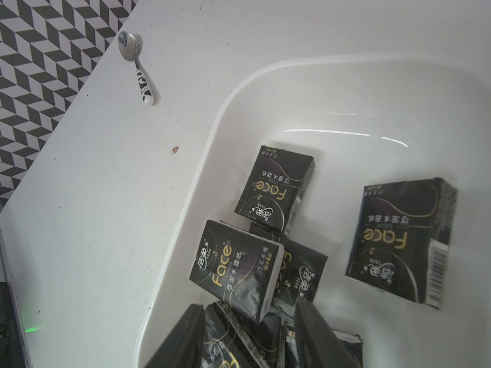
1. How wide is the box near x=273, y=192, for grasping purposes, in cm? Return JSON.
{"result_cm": 4.6}
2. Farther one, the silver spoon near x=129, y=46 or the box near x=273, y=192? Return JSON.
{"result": "silver spoon"}
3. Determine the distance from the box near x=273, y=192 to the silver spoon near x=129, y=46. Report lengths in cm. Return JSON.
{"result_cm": 36.8}
